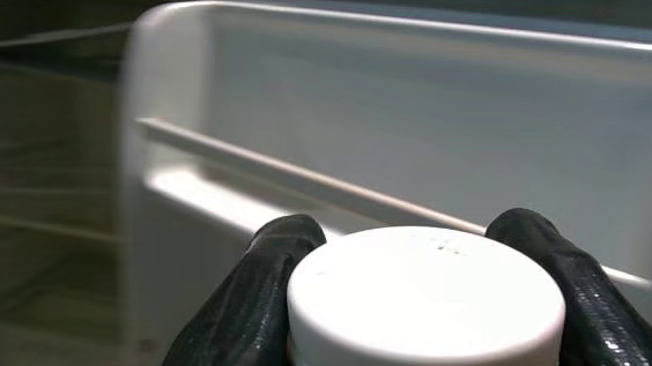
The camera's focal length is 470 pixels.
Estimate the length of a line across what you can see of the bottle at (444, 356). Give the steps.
Real span ≈ 3.5 cm
Endpoints: (290, 356), (557, 356)
Apparent span = 557 - 290 = 267 px
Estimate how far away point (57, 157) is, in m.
0.856
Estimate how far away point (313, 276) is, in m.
0.067
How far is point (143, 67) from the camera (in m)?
0.341
